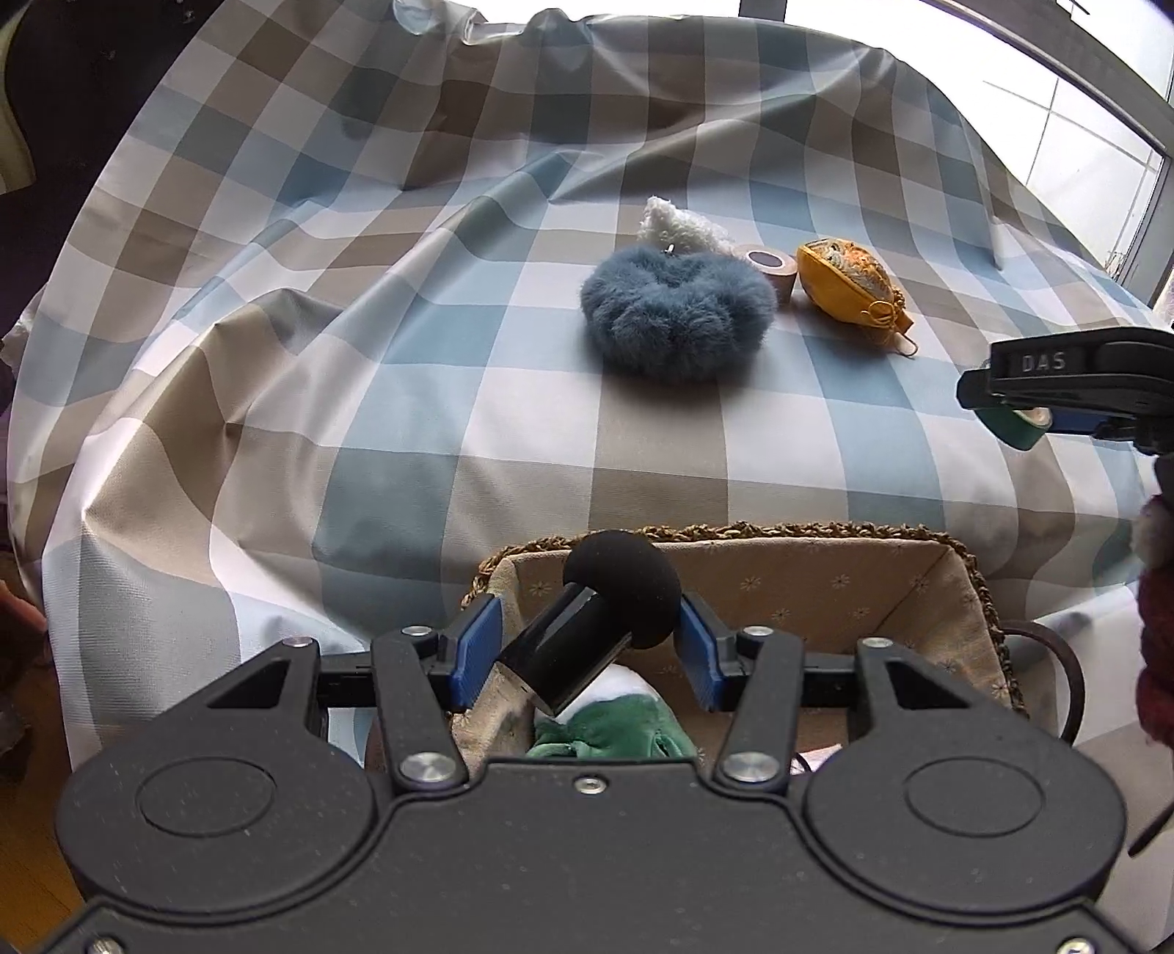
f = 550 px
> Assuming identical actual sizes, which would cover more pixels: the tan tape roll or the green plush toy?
the green plush toy
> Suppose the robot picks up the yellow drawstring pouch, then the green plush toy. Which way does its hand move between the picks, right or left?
left
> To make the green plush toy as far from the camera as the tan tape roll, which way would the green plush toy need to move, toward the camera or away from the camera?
away from the camera
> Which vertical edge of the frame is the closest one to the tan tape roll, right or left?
right
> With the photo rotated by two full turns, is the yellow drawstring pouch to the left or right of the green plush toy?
right
